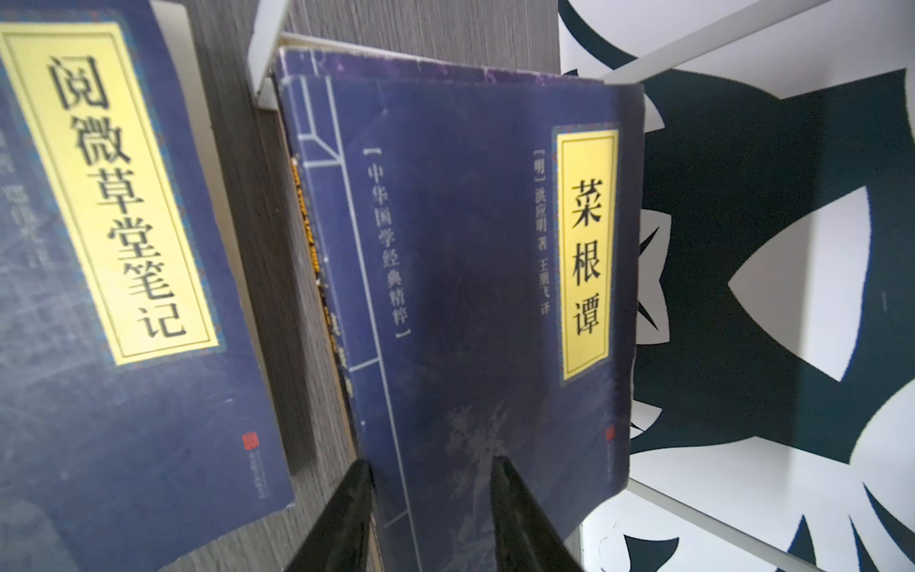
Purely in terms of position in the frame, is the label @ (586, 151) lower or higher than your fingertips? higher
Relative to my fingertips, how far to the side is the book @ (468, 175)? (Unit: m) right: 0.011
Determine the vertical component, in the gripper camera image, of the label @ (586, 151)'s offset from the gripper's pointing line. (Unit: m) up: 0.077
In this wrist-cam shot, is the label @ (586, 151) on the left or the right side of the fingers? right
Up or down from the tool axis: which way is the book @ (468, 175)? up
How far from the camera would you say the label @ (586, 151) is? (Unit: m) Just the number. 0.119
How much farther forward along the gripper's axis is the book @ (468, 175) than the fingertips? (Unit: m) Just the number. 0.041
